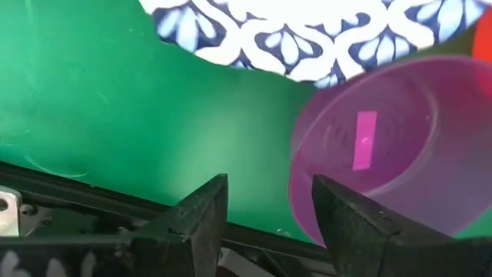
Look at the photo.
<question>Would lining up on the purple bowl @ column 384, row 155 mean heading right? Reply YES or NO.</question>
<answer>YES.</answer>
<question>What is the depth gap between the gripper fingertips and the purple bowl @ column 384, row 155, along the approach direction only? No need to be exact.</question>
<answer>Roughly 0.05 m.</answer>
